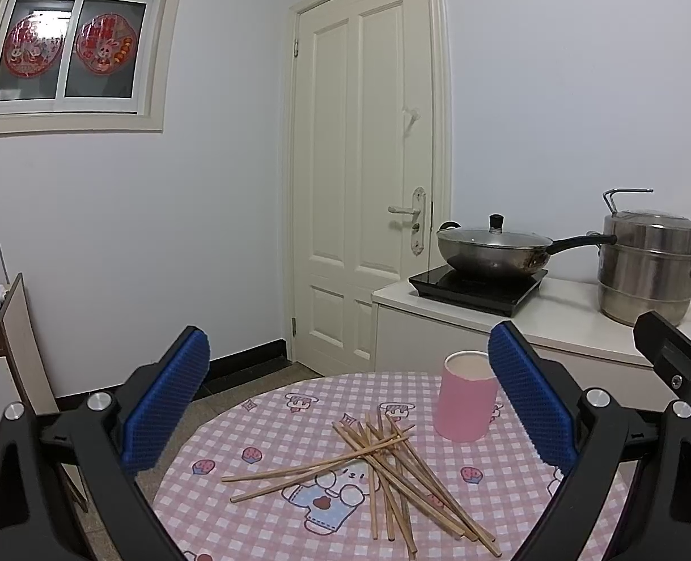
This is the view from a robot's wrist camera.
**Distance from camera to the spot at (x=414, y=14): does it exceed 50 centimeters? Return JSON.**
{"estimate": true}

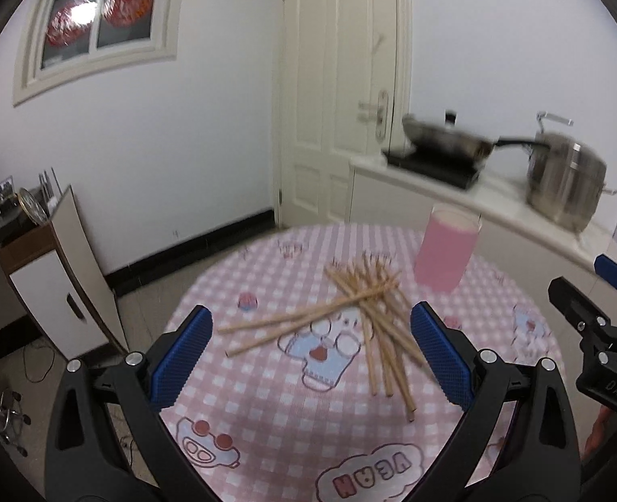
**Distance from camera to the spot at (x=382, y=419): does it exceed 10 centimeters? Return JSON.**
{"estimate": true}

